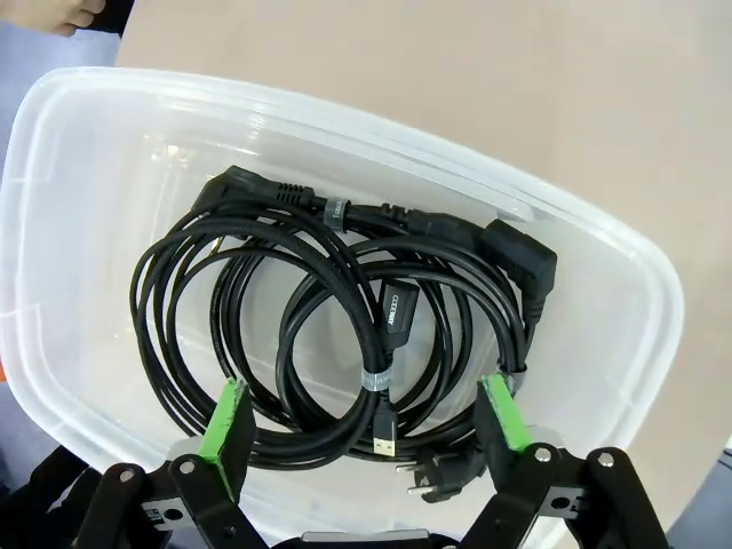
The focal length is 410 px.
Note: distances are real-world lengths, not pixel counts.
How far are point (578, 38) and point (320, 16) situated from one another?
16.8 centimetres

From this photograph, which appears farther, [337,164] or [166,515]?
[337,164]

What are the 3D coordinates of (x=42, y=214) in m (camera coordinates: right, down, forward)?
(-0.188, -0.040, 0.188)

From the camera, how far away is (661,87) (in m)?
0.208

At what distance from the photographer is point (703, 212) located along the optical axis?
222mm

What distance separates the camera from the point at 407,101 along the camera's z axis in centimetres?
23.6

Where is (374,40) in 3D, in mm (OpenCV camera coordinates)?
(6, -151, 229)

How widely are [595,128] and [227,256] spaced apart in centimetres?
23.9

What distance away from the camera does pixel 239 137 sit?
0.250 meters

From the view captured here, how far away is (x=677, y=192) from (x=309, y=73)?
0.260 metres

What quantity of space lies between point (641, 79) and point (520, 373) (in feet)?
0.692

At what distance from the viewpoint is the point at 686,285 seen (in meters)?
0.236

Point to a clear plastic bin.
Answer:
[104,127]

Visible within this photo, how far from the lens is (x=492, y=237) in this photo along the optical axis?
20.4cm

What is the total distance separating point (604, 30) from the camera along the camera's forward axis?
206mm

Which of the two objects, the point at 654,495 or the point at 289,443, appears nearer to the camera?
the point at 289,443

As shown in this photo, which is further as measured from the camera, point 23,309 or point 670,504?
point 670,504

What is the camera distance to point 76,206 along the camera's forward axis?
0.212m
